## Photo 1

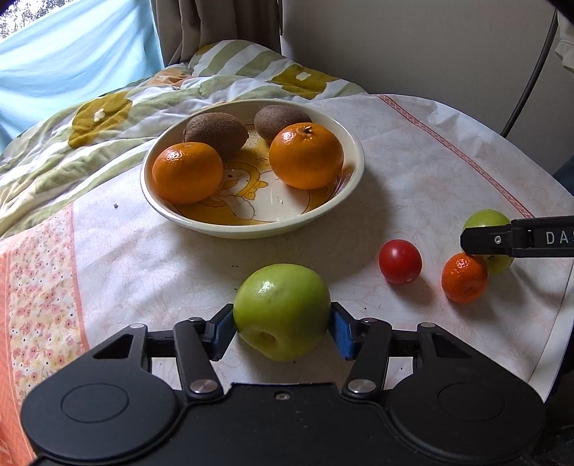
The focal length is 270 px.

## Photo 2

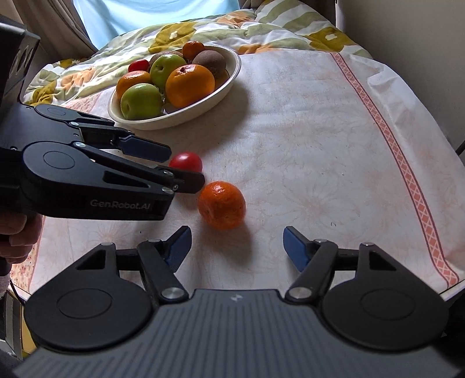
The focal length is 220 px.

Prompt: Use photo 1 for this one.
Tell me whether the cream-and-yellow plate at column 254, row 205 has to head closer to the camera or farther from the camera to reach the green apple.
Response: Closer.

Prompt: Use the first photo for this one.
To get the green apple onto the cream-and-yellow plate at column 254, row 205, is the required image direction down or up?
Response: Up.

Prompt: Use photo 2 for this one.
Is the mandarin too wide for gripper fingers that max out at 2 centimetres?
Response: Yes.

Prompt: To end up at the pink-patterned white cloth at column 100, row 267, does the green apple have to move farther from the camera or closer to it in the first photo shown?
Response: Farther.

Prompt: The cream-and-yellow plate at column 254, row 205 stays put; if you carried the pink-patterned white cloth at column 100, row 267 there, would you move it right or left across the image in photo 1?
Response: Right.

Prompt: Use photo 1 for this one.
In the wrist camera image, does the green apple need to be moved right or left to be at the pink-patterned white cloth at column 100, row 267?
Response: Left.

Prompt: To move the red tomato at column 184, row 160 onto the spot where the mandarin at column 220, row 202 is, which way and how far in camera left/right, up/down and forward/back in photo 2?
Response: 3 centimetres to the right / 3 centimetres down / 4 centimetres back.

